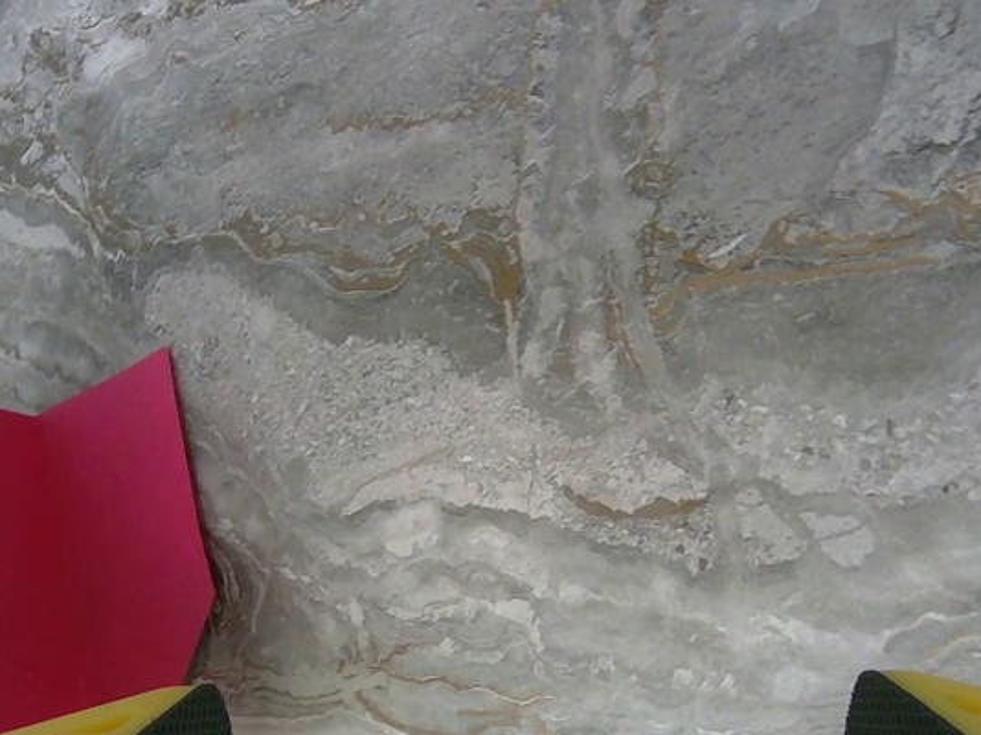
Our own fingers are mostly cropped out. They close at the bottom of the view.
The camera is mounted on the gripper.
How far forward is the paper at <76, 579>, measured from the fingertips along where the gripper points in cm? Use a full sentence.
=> In the pointing direction, the distance still to close between the jaws and the paper at <76, 579> is 17.4 cm.
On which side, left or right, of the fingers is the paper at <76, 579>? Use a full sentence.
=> To center on the paper at <76, 579>, the arm must translate left.
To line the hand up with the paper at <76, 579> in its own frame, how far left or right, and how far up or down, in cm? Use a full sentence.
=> Aligning the claw with the paper at <76, 579> in gripper coordinates takes 18.8 cm to the left and 10.5 cm down.
